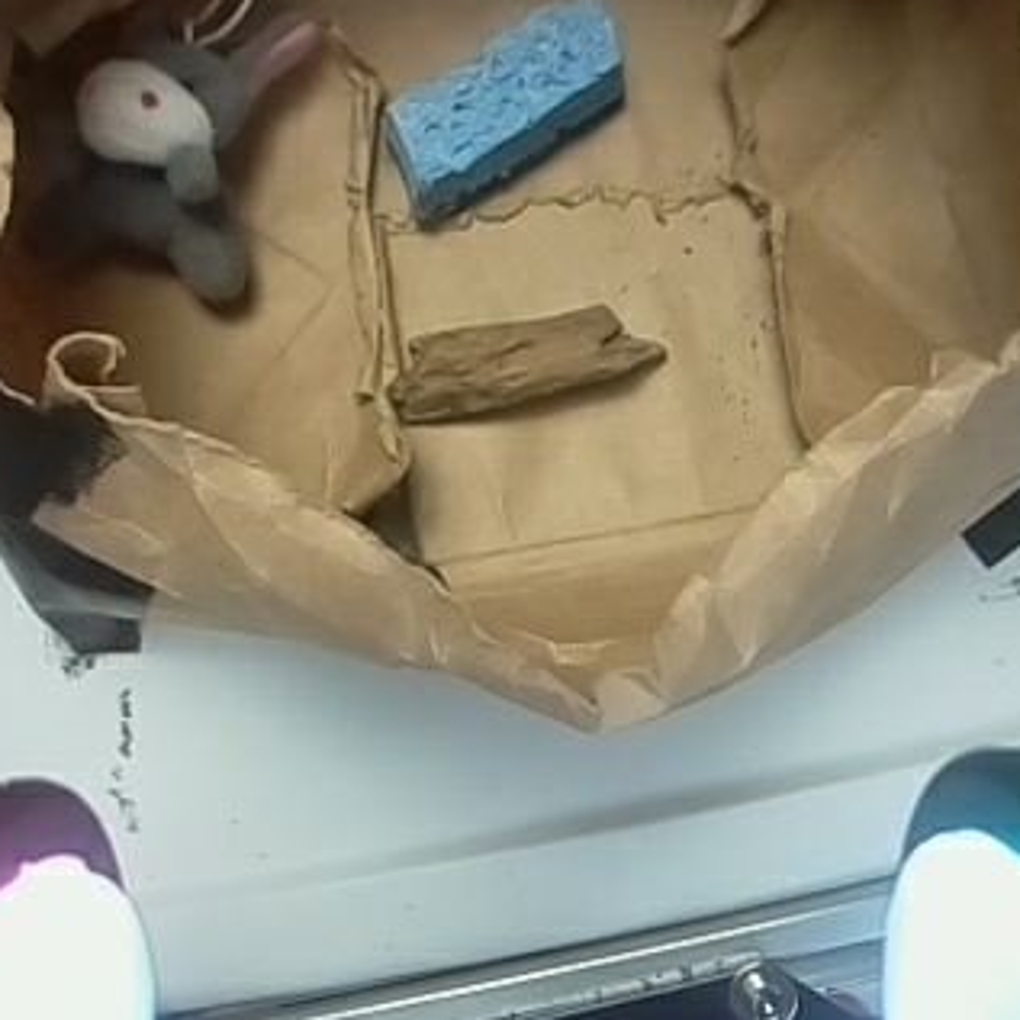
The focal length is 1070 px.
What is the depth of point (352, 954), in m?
0.269
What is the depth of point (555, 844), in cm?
27.0
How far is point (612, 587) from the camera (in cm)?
27.0
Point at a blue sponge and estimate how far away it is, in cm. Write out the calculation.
Position in the image: (538, 85)
Edges: (402, 170), (615, 37)
Apparent size = sqrt((615 - 402)^2 + (170 - 37)^2) = 251 px
Physical size ≈ 6.6 cm
Distance = focal length * physical size / apparent size = 1070 * 6.6 / 251 = 28.1 cm
